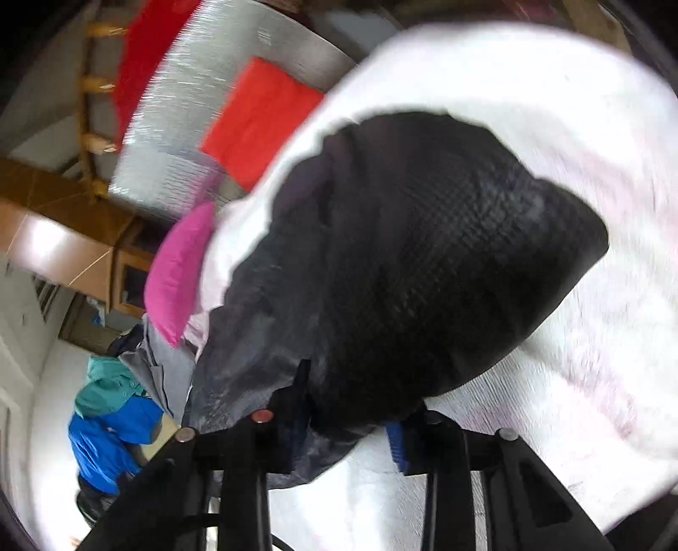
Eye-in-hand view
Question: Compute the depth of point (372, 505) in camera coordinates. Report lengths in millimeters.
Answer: Roughly 128 mm.

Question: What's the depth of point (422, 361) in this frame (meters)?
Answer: 0.094 m, roughly.

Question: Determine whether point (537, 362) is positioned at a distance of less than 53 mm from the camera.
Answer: No.

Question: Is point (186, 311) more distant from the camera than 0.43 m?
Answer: Yes.

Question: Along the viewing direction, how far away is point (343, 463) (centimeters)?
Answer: It's about 16.0 cm away.

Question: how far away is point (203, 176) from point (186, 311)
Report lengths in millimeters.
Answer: Just about 591 mm.

